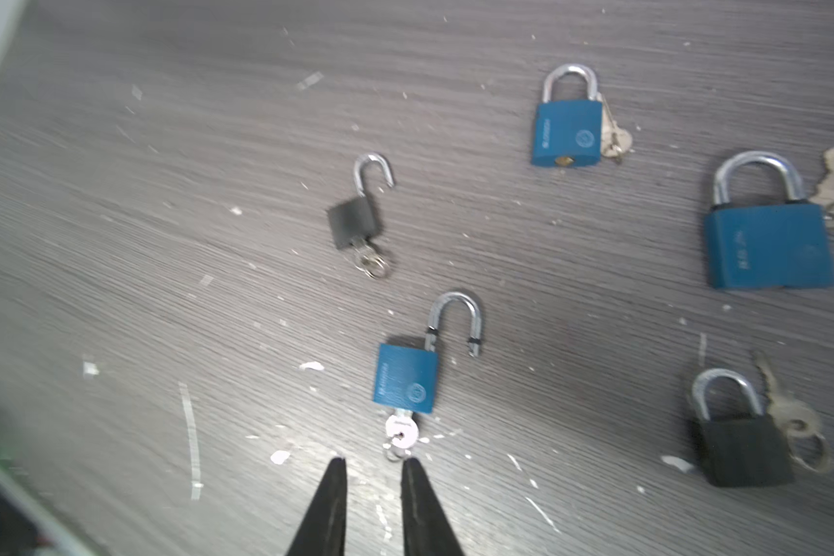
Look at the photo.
Prompt: Suppose the wrist-camera picture is spun 180 degrees. Of the open dark padlock at pixel (351, 223) or the shut dark padlock at pixel (739, 452), which ends up closer to the image's bottom?
Response: the open dark padlock

Prompt: In a left-right flipped copy of this picture, which side would the open dark padlock at pixel (351, 223) be on relative to the shut dark padlock at pixel (739, 452), left or right?
Response: right

Prompt: To bring the small shut blue padlock at pixel (566, 135) into the middle of the view after focusing on the shut dark padlock at pixel (739, 452), should I tell the operator to pan left or right?
Response: left

